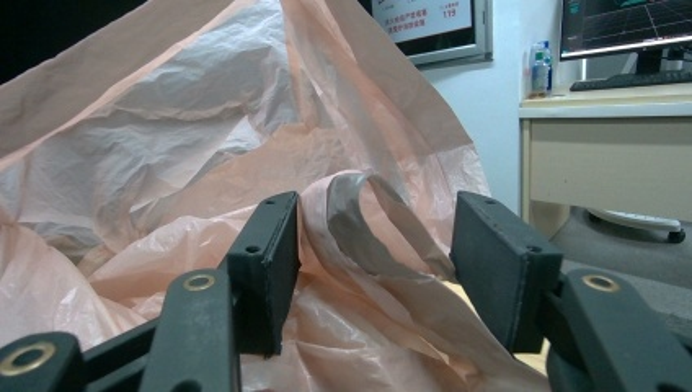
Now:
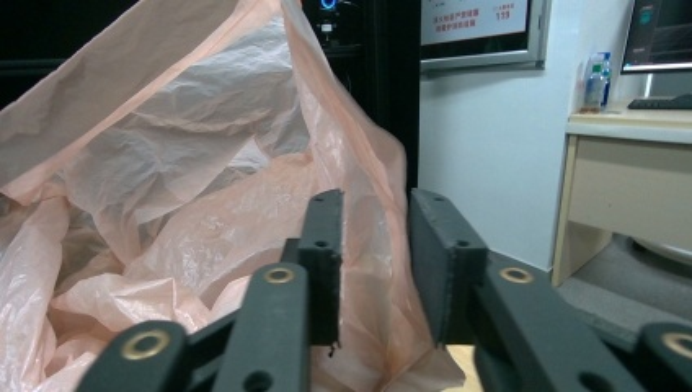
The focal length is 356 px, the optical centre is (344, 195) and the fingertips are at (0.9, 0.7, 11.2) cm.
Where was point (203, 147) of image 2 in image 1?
[198, 134]
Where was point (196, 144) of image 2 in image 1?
[192, 132]
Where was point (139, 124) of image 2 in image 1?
[132, 121]
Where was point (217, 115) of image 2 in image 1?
[207, 99]
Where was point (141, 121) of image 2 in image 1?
[133, 118]
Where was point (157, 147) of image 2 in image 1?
[149, 141]
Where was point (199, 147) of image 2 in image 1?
[195, 134]
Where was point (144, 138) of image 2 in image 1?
[135, 133]
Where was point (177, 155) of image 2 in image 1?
[169, 145]
